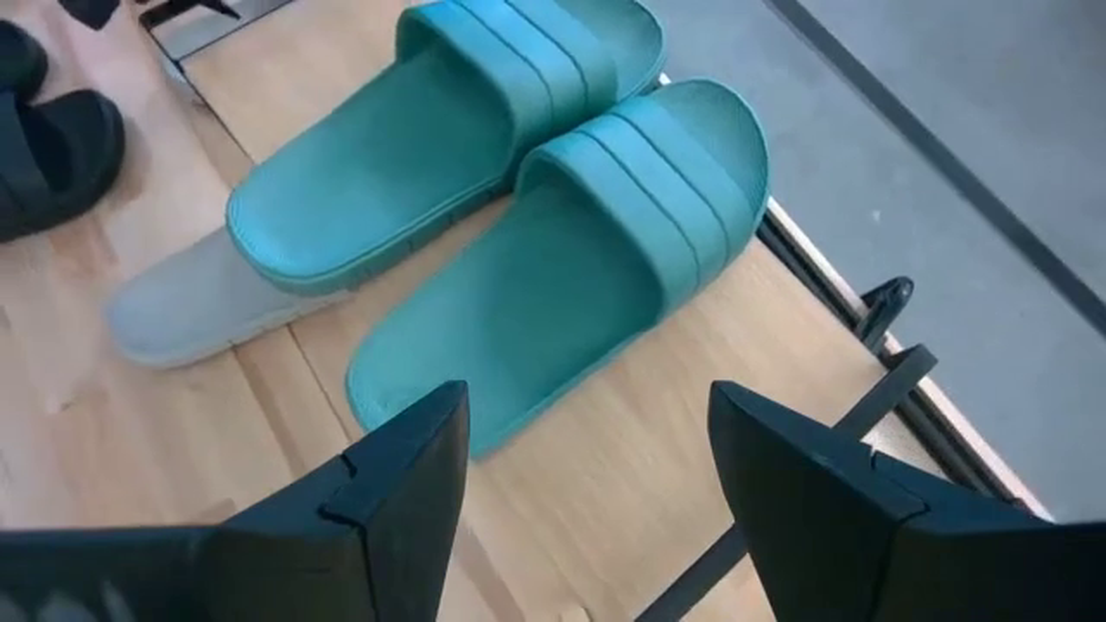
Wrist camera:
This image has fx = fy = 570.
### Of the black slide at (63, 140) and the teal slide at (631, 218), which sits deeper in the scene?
The black slide

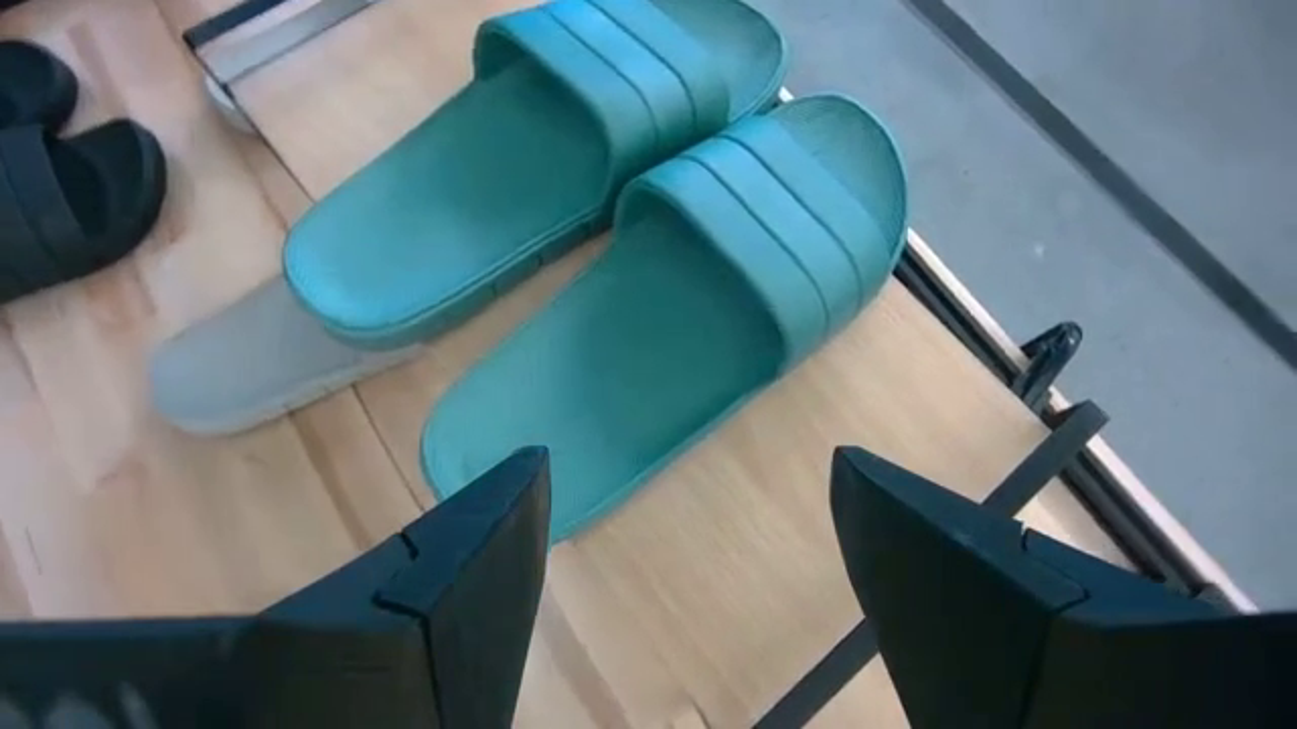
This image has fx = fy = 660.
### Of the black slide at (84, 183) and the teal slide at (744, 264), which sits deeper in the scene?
The black slide

